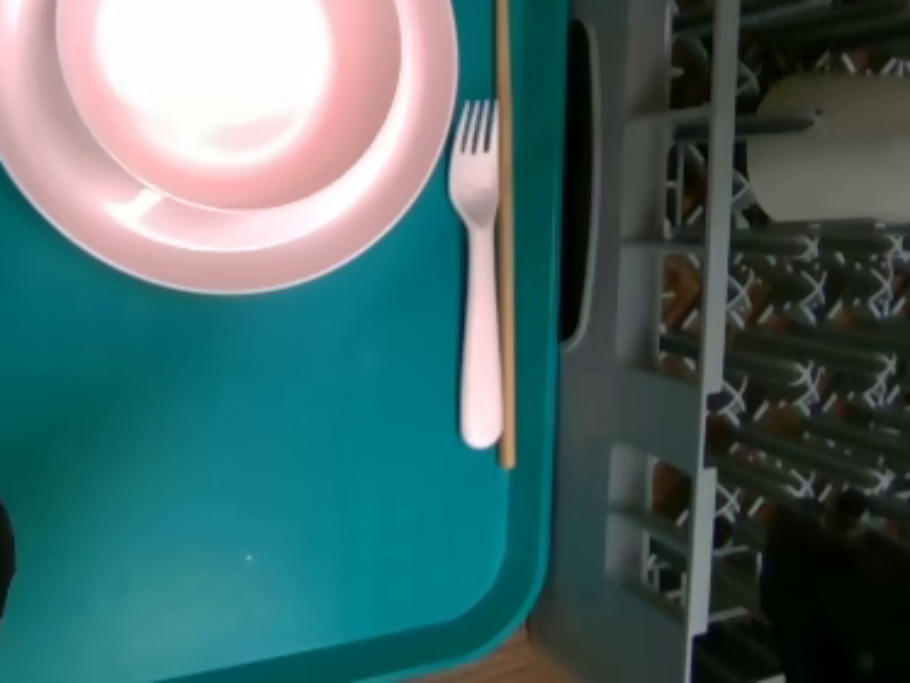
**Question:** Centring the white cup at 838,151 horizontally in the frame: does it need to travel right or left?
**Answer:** left

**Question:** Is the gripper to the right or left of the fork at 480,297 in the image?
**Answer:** left

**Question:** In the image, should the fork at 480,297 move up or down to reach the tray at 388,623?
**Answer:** down

